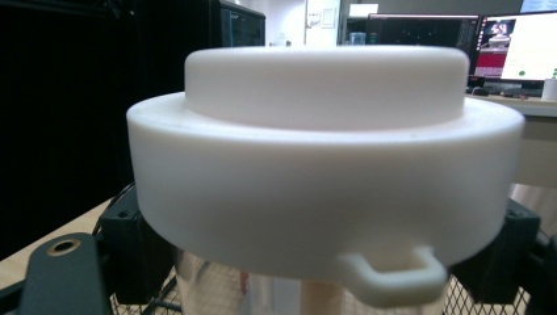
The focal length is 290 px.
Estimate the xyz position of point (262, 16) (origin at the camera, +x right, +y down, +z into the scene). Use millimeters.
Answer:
(-100, -893, 1802)

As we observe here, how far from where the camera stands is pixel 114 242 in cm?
6.9

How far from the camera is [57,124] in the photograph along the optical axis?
1.10 metres

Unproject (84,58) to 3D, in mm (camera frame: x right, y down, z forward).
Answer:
(-797, -409, 1170)

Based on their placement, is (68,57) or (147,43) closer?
(68,57)

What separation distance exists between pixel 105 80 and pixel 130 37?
22.8 cm

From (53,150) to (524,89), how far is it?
224.9 centimetres

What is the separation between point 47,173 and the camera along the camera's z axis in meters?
1.09

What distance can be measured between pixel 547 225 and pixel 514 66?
2.942 ft

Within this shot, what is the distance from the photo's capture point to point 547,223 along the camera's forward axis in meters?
1.57

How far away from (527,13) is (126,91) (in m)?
2.09

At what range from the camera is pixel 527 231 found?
6.7 centimetres

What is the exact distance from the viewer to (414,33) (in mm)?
1667

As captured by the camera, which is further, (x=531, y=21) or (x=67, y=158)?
(x=531, y=21)

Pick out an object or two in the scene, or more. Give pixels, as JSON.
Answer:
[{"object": "lid", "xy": [322, 163]}]

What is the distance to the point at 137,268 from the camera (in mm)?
71

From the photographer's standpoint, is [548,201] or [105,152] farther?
[548,201]

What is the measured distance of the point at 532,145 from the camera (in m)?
1.35
